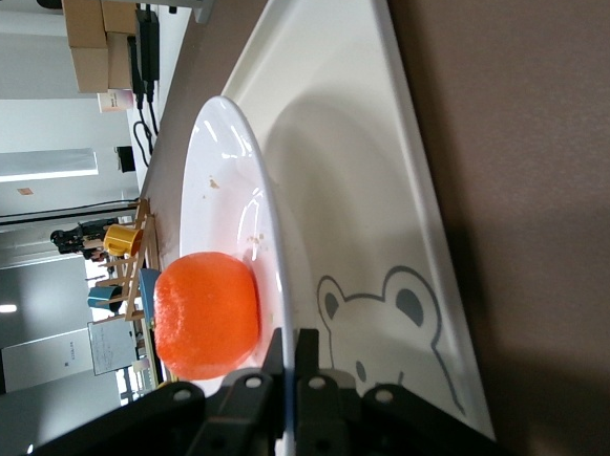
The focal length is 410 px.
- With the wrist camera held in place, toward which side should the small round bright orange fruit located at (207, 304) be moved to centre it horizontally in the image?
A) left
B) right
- B)
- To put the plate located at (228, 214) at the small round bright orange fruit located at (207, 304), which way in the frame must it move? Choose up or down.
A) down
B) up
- A)
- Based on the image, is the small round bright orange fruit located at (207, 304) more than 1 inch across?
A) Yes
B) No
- A)
